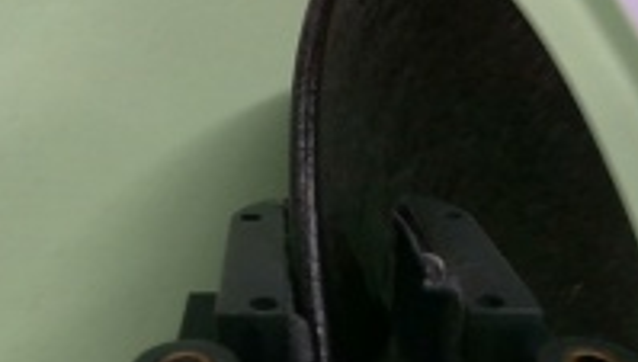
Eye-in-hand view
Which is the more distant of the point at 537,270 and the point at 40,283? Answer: The point at 537,270
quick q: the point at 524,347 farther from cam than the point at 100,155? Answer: No
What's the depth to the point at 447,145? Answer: 17.8 centimetres
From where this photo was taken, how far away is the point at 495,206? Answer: 18.6 centimetres
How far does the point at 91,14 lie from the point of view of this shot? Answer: 15.8 centimetres
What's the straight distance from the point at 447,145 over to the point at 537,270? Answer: 4.4 centimetres
